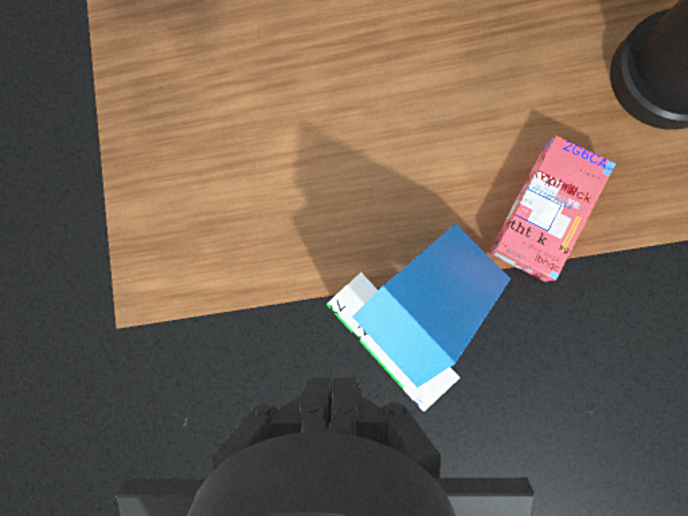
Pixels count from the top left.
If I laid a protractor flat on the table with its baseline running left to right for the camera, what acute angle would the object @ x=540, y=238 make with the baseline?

61 deg

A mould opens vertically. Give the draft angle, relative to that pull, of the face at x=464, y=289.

42 deg

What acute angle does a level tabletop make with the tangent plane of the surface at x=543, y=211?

0 deg

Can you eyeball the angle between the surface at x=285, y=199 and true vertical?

90 deg

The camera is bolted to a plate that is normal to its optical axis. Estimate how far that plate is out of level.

8 deg

